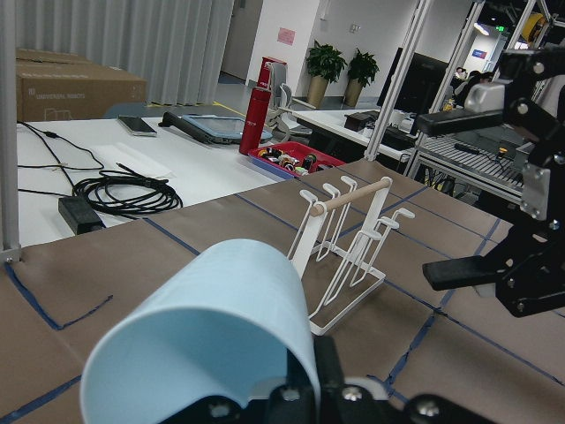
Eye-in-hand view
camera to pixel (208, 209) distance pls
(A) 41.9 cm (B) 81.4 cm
(B)
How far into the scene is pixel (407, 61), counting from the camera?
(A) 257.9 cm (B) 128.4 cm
(B)
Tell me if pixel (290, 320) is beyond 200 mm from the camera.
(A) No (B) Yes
(A)
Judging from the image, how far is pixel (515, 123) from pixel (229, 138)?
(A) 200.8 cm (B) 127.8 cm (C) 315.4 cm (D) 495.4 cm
(B)
